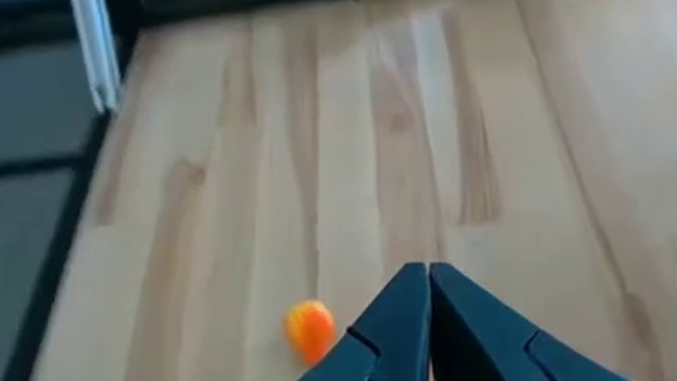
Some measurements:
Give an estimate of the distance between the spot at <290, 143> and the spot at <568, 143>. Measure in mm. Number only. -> 214
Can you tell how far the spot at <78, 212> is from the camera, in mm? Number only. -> 441
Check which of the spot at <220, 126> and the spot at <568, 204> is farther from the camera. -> spot at <220, 126>
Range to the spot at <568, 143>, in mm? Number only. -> 384
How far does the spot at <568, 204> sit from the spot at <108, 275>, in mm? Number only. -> 325
